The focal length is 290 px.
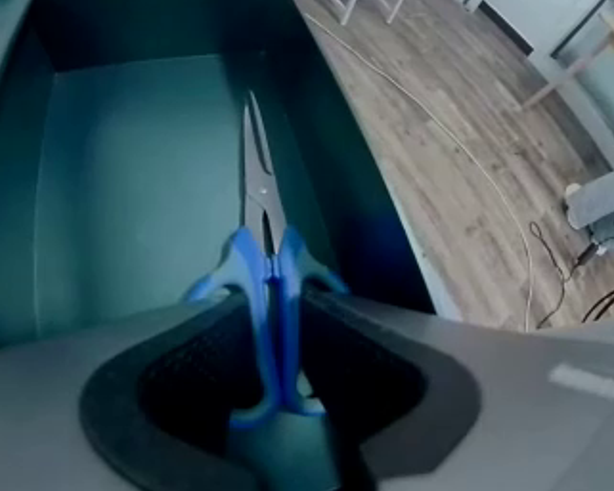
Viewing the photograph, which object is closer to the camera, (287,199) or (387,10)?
(287,199)

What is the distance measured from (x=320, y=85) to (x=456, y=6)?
264.2cm

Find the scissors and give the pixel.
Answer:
[261, 247]

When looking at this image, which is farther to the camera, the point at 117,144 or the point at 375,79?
the point at 375,79

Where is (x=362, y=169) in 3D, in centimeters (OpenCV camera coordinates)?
(2.3, -3.0, 11.5)

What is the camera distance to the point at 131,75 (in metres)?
0.123

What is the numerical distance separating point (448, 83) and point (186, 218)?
5.715ft

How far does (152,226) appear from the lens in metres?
0.119

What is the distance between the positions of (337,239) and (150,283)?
0.089 m

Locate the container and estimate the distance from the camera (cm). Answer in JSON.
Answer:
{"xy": [113, 170], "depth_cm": 11.6}

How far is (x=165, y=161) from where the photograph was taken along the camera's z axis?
0.124 metres

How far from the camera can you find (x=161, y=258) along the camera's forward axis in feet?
0.397

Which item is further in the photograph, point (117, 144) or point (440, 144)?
point (440, 144)

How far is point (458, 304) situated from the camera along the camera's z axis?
1.096 metres

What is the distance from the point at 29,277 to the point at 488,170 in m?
1.605

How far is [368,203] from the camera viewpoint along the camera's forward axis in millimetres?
119

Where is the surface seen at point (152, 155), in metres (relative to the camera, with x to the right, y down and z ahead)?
(-0.075, -0.040, 0.122)

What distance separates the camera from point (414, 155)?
1190 mm

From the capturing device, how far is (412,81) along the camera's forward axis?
130.0 centimetres
